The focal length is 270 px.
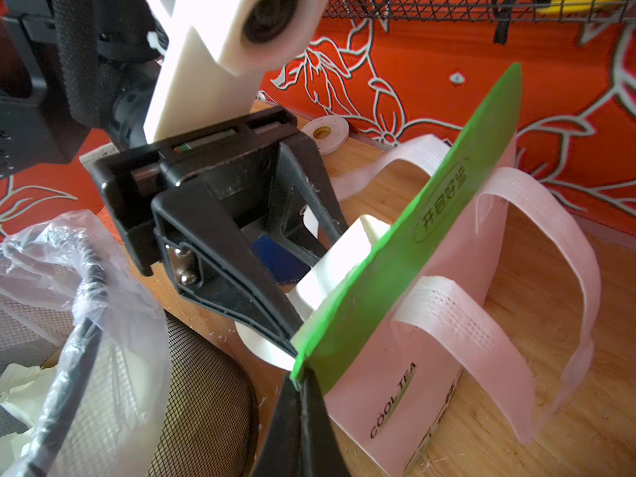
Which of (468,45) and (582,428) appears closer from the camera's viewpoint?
(582,428)

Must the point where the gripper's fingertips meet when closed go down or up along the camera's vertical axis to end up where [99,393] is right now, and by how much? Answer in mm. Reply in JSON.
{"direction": "down", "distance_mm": 24}

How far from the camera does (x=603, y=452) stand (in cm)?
26.0

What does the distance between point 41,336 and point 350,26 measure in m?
0.58

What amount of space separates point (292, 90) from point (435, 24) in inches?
16.19

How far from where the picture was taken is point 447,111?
0.43 m

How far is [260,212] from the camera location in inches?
6.32

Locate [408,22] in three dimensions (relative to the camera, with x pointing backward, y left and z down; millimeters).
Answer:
(-381, -128, -285)

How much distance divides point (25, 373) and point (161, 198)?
312 mm

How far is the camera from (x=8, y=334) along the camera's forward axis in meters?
0.23

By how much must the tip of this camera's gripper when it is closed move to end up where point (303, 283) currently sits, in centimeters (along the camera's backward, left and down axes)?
(-3.7, 0.2, -2.8)

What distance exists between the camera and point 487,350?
0.387 ft

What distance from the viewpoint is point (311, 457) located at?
0.06 meters

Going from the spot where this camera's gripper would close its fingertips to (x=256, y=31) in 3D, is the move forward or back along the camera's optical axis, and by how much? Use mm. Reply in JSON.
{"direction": "back", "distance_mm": 18}

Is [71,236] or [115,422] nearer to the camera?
[115,422]

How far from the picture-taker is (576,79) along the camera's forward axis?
0.30m

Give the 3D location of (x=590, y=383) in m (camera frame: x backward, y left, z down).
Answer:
(-0.286, -0.269, 0.134)

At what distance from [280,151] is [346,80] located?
47.8 cm

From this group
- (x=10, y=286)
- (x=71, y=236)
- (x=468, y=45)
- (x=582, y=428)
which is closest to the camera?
(x=71, y=236)

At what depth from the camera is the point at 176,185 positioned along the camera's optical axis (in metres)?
0.10

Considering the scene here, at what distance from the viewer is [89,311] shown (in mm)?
139

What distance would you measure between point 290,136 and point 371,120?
467 mm

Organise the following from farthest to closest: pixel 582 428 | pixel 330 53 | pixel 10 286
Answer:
pixel 330 53
pixel 582 428
pixel 10 286

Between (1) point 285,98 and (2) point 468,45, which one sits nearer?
(2) point 468,45

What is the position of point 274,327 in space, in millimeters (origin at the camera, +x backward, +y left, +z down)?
(-111, 19, 34)

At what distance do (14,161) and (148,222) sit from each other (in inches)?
4.45

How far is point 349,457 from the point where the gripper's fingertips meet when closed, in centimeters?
26.8
